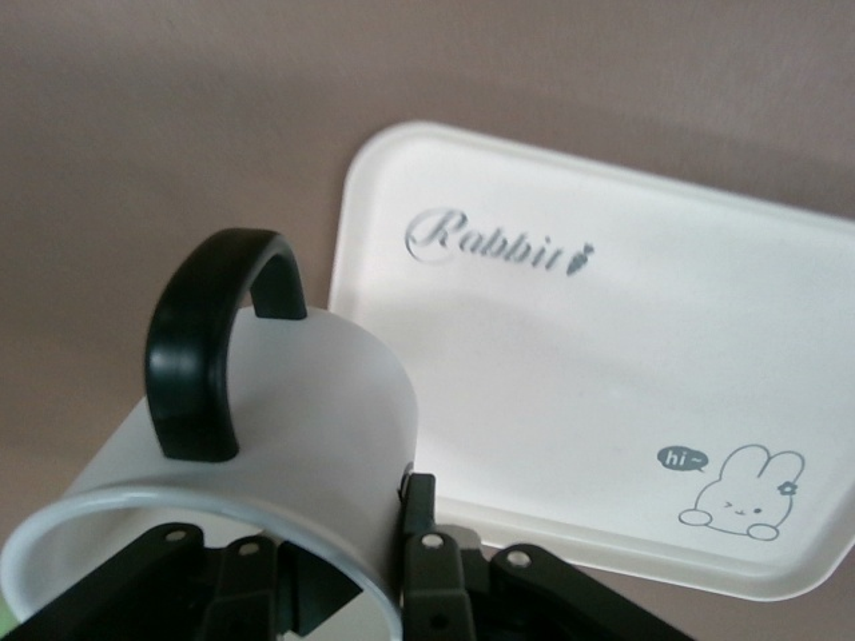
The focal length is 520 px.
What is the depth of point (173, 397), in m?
0.103
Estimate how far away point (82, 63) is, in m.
0.227
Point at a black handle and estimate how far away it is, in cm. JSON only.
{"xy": [238, 261], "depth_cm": 11.4}
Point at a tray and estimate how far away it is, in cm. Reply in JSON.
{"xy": [624, 343], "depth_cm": 25.7}
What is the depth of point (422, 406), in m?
0.282
